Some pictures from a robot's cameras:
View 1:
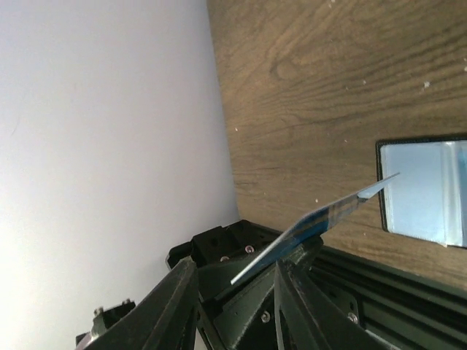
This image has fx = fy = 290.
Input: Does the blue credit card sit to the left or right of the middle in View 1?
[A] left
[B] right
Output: B
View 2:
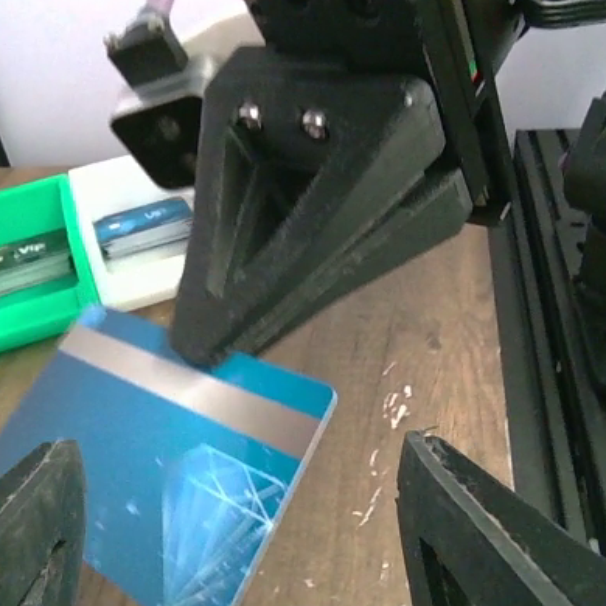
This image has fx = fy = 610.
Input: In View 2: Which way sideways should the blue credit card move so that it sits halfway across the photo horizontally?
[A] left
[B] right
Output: B
